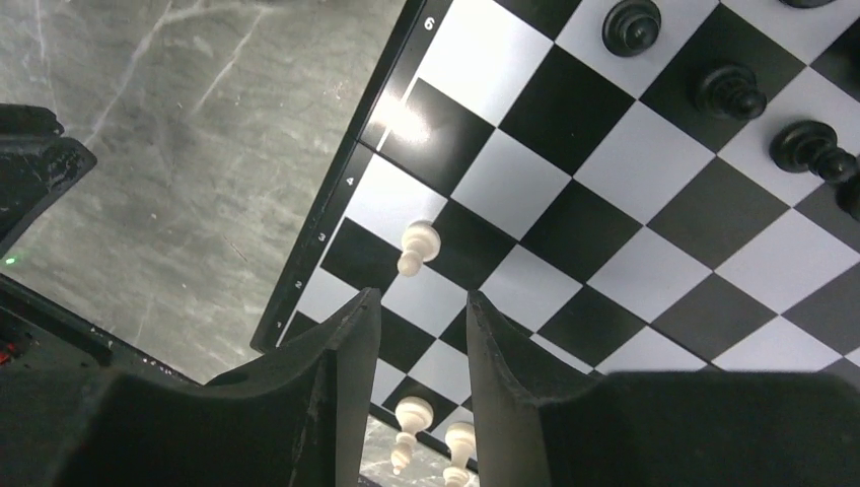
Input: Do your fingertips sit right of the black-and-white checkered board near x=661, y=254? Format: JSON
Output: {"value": false}
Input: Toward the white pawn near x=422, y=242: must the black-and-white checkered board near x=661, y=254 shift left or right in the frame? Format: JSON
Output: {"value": "left"}
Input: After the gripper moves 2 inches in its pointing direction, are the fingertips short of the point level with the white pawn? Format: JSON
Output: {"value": false}
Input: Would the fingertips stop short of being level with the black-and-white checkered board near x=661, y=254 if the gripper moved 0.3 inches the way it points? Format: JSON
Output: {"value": true}
